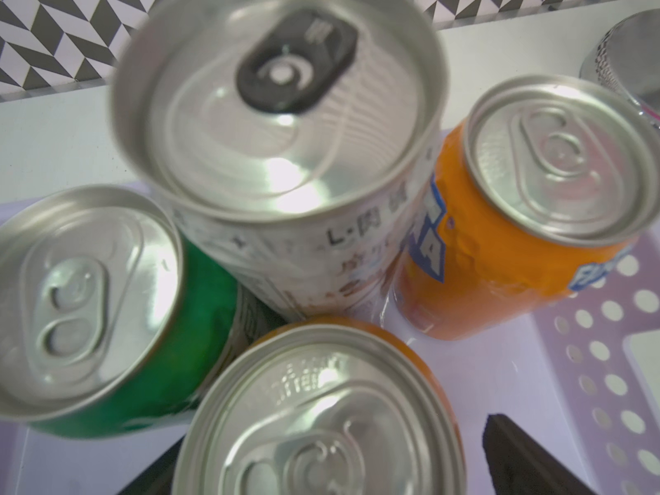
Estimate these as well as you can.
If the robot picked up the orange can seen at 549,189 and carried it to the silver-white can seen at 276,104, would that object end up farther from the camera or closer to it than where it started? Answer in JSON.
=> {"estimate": "closer"}
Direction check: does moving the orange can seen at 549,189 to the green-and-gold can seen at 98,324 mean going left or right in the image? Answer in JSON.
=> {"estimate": "left"}
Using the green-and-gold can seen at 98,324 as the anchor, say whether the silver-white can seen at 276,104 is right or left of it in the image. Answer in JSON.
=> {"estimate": "right"}
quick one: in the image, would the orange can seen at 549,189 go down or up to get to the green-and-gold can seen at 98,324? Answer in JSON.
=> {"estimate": "down"}
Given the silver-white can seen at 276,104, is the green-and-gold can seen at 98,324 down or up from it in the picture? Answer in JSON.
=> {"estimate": "down"}
